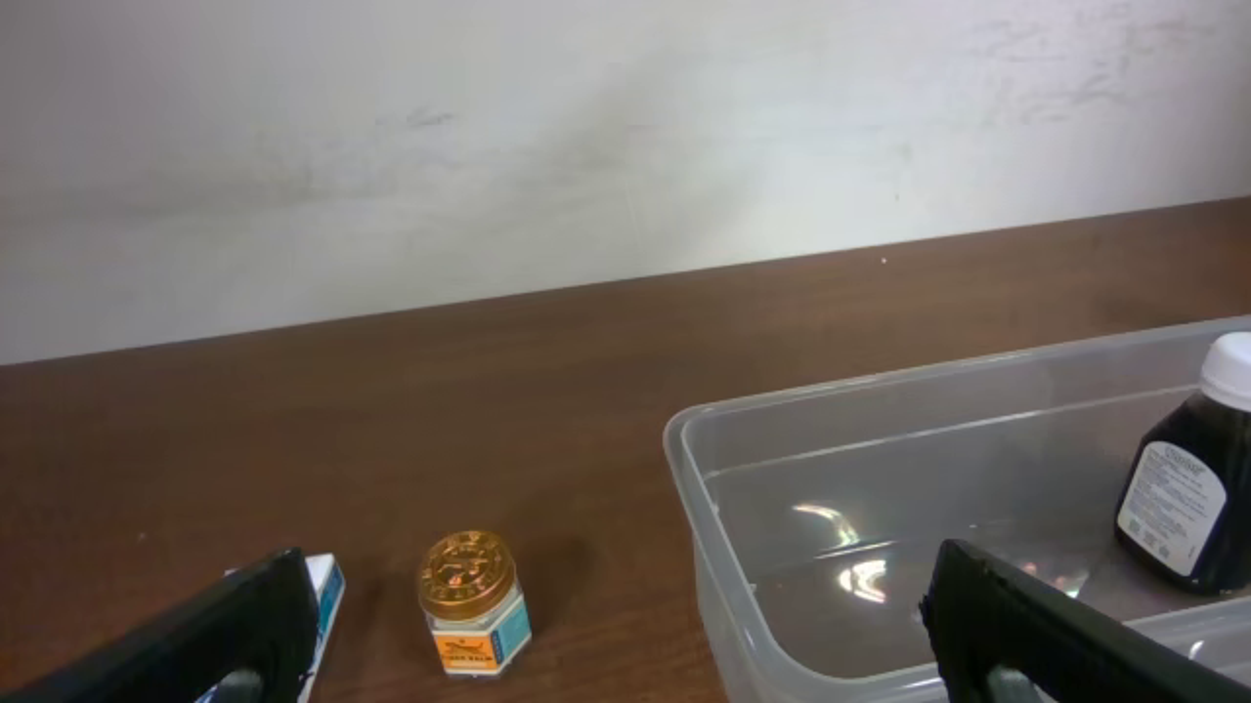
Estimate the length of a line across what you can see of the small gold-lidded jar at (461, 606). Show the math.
Real size ~ 3.7 cm
Edges: (426, 615), (520, 593)
Size in pixels = sqrt((520 - 426)**2 + (615 - 593)**2) = 97 px
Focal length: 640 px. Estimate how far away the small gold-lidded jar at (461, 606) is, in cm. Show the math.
Depth = focal length * real size / size in pixels = 640 * 3.7 / 97 = 24.4 cm
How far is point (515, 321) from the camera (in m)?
0.57
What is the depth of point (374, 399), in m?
0.47
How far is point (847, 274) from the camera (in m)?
0.61
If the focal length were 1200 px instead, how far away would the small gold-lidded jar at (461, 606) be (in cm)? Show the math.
Depth = focal length * real size / size in pixels = 1200 * 3.7 / 97 = 45.8 cm
